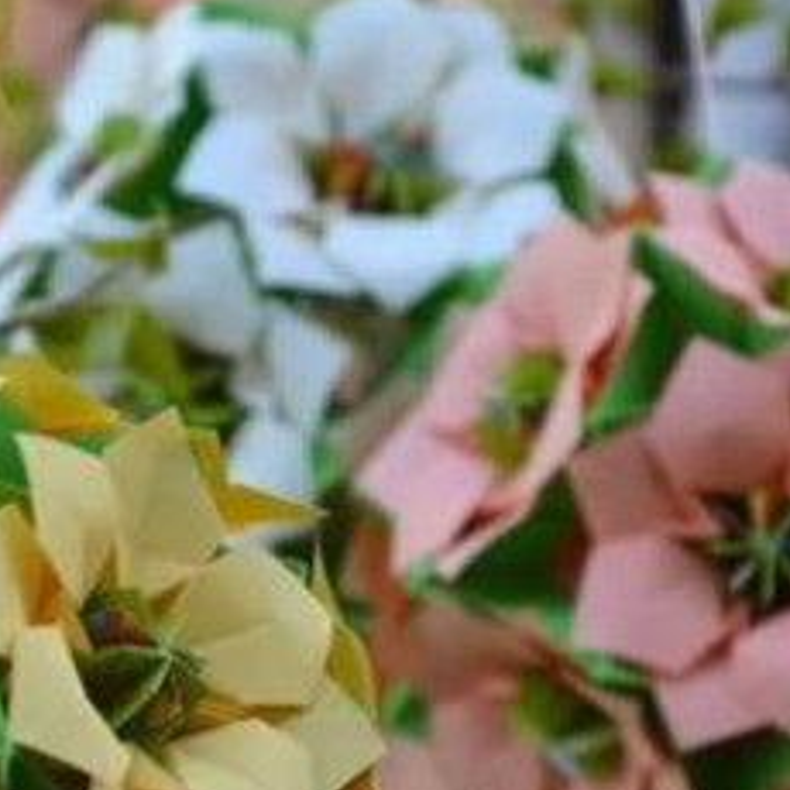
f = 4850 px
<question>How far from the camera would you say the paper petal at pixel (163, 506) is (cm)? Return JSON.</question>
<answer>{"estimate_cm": 62.1}</answer>
